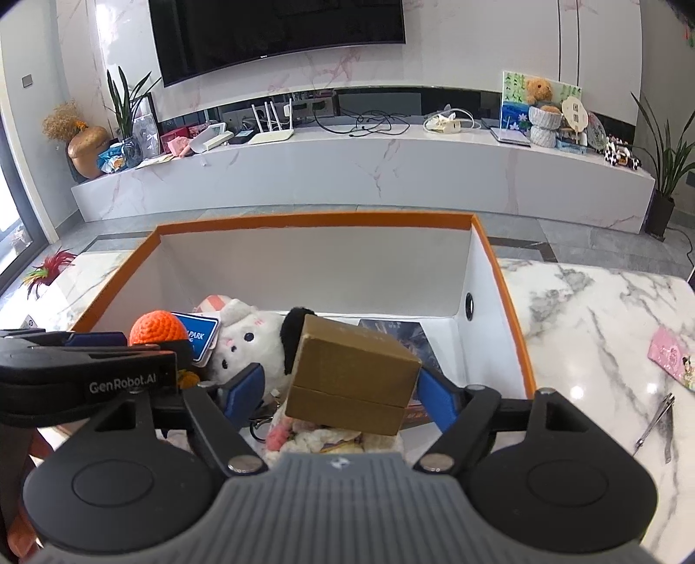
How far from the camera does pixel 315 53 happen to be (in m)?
1.167

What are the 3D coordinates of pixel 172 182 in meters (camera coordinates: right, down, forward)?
(-0.899, -0.581, 1.480)

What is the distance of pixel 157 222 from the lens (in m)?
1.549

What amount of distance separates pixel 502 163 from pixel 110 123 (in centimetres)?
230.3

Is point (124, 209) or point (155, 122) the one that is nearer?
point (155, 122)

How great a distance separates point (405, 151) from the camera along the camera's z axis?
46.76 inches

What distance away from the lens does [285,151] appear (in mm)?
1282

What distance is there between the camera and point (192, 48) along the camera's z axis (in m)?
1.109

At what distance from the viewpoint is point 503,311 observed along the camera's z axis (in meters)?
0.174

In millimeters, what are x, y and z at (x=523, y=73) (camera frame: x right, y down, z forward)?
(793, -962, 1017)

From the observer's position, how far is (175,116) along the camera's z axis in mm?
1482

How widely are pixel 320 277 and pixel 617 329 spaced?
33.7cm

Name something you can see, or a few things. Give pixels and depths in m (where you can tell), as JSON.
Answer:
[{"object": "pink card", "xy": [670, 355]}, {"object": "blue card", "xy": [200, 336], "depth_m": 0.226}, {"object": "dark booklet", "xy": [400, 334]}, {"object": "white plush rabbit", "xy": [256, 342], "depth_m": 0.224}, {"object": "orange-rimmed white box", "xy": [313, 219], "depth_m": 0.259}, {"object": "gold cardboard box", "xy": [352, 375], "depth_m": 0.125}]

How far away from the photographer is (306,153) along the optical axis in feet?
4.185

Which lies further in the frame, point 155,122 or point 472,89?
point 155,122

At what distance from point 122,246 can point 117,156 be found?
1.971 ft

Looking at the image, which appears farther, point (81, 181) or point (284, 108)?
point (81, 181)

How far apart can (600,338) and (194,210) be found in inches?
69.18
